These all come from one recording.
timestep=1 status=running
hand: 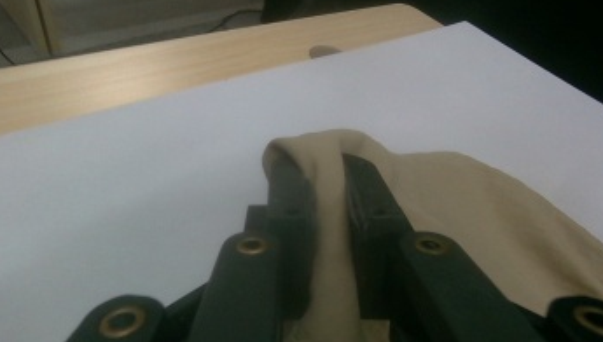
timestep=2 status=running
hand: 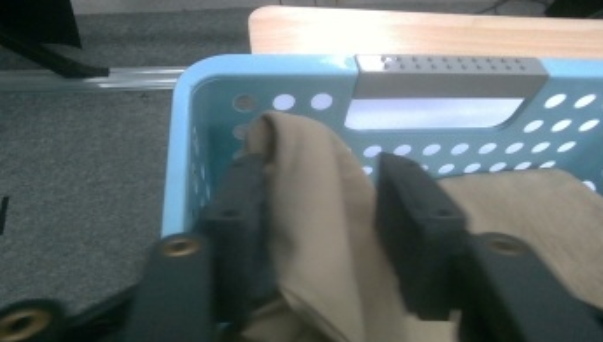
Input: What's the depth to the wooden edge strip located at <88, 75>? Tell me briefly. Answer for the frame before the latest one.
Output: Approximately 30.8 cm.
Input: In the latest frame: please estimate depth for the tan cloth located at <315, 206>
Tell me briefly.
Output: Around 9.2 cm.
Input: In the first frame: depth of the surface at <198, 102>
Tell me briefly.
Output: It's 29.0 cm away.
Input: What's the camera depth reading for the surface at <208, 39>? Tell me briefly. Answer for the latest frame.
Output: I'd say 121.5 cm.
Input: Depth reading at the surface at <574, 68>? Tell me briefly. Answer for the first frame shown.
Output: 92.9 cm.
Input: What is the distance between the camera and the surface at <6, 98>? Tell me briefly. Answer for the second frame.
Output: 99.3 cm.
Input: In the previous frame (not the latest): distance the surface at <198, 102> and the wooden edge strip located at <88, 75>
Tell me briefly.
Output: I'd say 10.5 cm.
